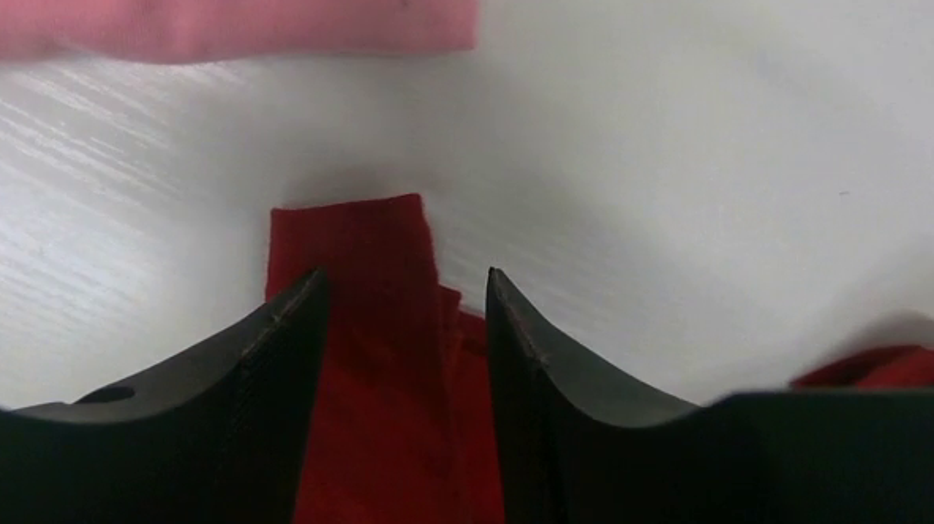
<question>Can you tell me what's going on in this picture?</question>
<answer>Two dark gripper fingers are positioned around a piece of red cloth on a white surface, with pink fabric at the top edge and more red material at the right.</answer>
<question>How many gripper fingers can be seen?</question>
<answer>Two</answer>
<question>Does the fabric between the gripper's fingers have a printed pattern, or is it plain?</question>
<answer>Plain, with no print</answer>
<question>How far would the fingers have to move in a straight line to touch the point at (373, 379), in centimeters? A rough figure will do.</question>
<answer>approx. 4 centimeters</answer>
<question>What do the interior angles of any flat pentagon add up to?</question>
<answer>540 degrees</answer>
